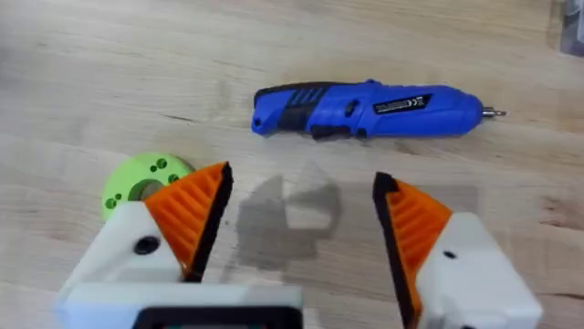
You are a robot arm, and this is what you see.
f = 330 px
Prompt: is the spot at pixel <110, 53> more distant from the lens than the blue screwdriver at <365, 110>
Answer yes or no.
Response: Yes

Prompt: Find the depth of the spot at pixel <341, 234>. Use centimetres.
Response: 31.0

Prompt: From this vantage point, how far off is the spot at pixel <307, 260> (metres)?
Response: 0.307

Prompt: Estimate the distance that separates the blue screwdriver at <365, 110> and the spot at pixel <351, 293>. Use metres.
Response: 0.164

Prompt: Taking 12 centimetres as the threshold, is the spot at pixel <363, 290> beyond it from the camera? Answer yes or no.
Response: Yes

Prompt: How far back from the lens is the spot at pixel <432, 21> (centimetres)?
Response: 34.2

